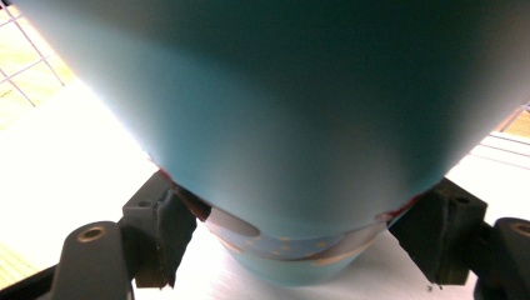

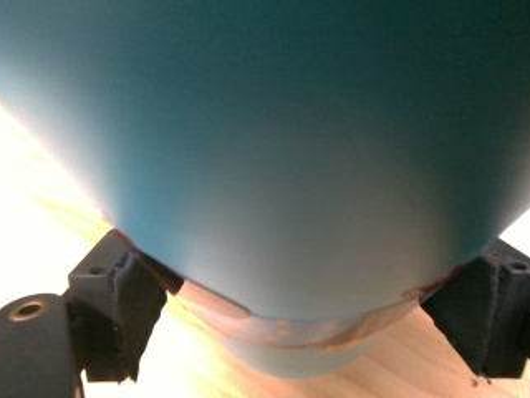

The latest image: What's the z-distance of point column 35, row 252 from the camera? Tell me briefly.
It's roughly 204mm from the lens.
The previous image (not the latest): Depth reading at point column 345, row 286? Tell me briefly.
Estimated at 116mm.
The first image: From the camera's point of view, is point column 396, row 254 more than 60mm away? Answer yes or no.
Yes.
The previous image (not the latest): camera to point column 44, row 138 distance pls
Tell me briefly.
It's about 170mm away.
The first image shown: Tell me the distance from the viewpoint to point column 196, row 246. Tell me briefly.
About 122mm.
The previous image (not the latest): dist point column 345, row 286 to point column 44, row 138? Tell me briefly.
Somewhere around 194mm.
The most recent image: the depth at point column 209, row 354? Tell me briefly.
I'd say 170mm.
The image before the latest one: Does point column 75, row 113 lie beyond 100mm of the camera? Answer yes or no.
Yes.
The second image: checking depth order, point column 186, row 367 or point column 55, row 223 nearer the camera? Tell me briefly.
That's point column 186, row 367.
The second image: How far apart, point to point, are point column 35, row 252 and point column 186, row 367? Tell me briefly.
It comes to 114mm.
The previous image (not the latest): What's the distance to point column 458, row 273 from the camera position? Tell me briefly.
The camera is 70mm from point column 458, row 273.
